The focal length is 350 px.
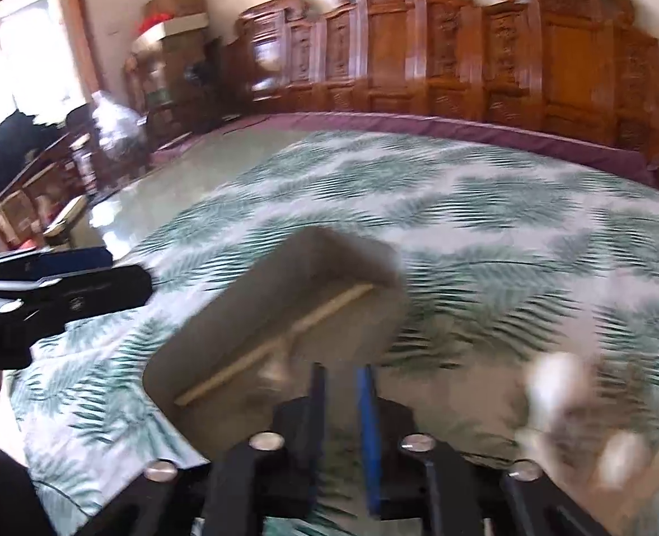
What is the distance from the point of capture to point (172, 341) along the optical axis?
0.754ft

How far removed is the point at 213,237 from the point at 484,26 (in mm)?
1176

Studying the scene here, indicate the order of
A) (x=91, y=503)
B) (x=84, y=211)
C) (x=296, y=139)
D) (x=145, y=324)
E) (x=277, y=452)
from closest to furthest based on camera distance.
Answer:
(x=277, y=452) → (x=91, y=503) → (x=145, y=324) → (x=84, y=211) → (x=296, y=139)

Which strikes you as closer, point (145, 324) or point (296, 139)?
point (145, 324)

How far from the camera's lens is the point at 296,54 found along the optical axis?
4.691ft

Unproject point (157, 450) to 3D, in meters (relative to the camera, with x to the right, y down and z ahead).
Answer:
(-0.132, 0.134, 0.210)

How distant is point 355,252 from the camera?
30.1 cm

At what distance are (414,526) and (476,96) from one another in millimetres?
1273

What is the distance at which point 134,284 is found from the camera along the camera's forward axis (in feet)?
0.418

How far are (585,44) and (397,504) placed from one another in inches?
52.21

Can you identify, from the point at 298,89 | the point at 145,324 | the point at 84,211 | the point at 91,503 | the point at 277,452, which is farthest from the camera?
the point at 298,89

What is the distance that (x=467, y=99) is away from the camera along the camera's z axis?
1074 mm

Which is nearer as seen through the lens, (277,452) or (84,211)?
(277,452)

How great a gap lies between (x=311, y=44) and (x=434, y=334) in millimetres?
1559

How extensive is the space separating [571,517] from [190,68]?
1.977 metres

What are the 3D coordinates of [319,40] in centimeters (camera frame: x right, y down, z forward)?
(-5.5, -104.2, 132.6)

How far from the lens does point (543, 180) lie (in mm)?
440

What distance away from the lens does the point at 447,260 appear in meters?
0.328

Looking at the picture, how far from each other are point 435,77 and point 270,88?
876 mm

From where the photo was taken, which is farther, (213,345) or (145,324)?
(145,324)

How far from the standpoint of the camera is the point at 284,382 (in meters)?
0.245

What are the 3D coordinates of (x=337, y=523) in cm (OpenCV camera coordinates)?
(0.3, 14.7, 15.9)

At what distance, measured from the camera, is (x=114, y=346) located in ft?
1.012
